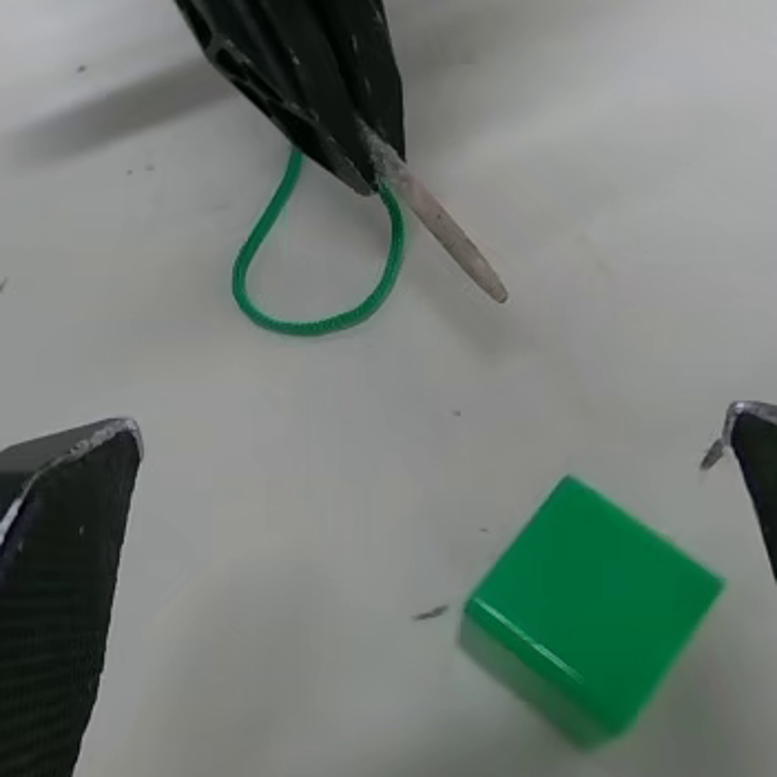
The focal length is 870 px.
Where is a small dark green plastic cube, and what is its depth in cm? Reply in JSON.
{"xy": [583, 616], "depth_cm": 11.8}
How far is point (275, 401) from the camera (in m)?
0.17
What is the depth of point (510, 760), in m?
0.13
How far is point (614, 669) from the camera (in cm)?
11.3
